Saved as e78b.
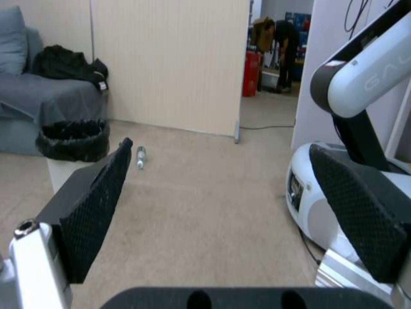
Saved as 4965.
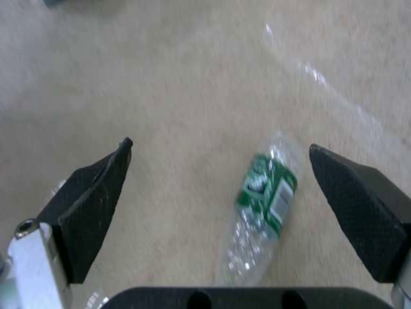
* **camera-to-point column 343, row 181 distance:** 0.09 m
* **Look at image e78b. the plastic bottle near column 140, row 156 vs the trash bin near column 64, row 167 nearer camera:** the trash bin
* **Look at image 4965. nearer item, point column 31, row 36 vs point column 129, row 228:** point column 129, row 228
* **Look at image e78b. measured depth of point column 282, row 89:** 4.36 m
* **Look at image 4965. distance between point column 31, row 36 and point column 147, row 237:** 0.39 m
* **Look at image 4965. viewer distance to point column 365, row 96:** 0.28 m
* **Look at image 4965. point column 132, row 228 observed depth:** 0.25 m
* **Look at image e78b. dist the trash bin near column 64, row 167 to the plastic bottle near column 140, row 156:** 0.49 m
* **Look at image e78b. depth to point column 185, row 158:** 1.37 m
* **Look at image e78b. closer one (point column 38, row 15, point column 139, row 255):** point column 139, row 255
